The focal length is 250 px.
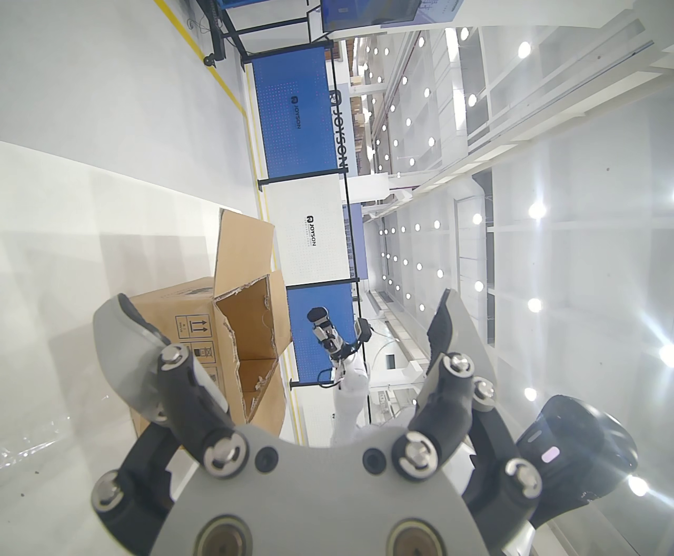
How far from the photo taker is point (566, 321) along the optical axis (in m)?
3.24

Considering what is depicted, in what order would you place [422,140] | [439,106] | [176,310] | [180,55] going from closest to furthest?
1. [176,310]
2. [180,55]
3. [439,106]
4. [422,140]

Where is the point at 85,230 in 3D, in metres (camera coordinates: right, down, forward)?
(-0.320, -0.071, 0.324)

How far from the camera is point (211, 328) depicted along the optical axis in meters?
0.34

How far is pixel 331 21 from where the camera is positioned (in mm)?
1985

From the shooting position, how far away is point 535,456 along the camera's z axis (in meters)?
0.47

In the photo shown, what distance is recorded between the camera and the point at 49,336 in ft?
0.88

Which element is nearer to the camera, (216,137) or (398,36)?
(216,137)

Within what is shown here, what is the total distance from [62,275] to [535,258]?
481.5cm

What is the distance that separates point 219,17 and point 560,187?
422.4 cm

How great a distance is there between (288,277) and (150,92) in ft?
7.77

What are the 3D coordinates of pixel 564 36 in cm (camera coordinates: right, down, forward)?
(278.8, -283.7, 246.3)

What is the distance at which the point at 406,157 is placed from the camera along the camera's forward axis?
619.0cm

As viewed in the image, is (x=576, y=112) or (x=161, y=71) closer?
(x=161, y=71)

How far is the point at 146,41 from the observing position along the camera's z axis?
129.3 centimetres

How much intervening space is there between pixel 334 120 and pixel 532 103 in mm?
2590

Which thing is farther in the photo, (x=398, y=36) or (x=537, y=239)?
(x=398, y=36)

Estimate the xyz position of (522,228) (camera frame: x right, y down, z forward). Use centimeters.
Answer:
(307.0, -83.4, 373.3)

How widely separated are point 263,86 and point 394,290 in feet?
19.12

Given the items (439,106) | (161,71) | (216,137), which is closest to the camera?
(161,71)

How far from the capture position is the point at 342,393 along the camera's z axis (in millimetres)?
765

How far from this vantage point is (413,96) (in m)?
5.39

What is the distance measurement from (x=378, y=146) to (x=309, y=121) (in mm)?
4416
